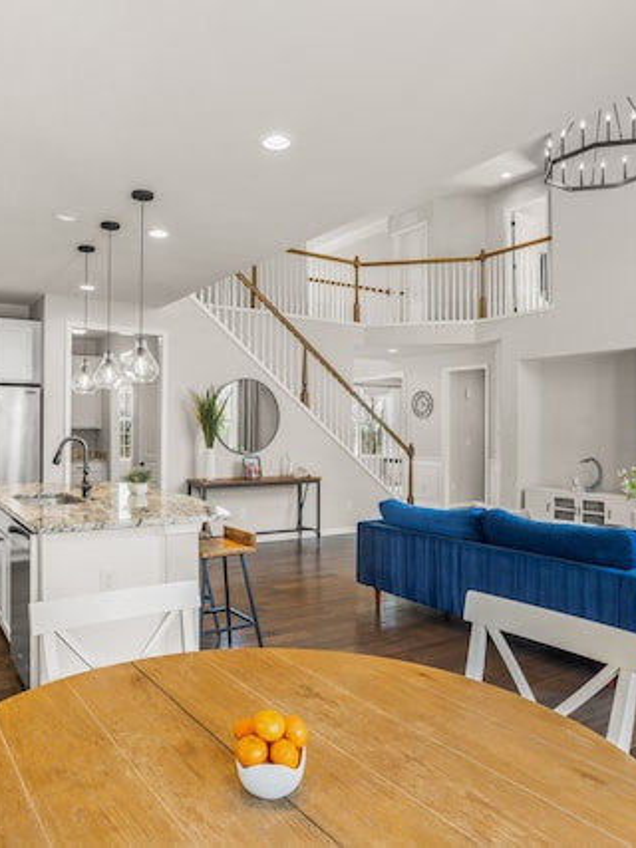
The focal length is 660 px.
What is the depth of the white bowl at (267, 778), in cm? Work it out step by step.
Opposite edges: (236, 771), (307, 760)
True size ≈ 11.5 cm
Size in the image = sqrt((307 - 236)^2 + (771 - 760)^2) = 72 px
Distance = focal length * true size / size in the image = 660 * 11.5 / 72 = 105.4 cm
